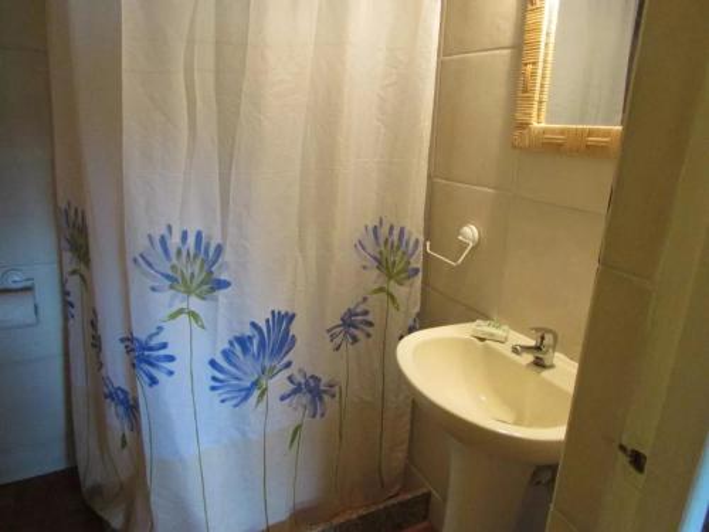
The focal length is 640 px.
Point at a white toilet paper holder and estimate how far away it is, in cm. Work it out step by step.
Position in the image: (462, 237)
Endpoints: (436, 257), (479, 231)
Span in the image = √((479 − 436)² + (257 − 231)²) = 50 px
Physical span ≈ 10.0 cm
Depth = focal length × physical span / span in the image = 640 × 10.0 / 50 = 128.0 cm
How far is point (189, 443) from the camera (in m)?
1.217
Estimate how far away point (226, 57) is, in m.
1.083
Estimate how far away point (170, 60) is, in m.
1.048
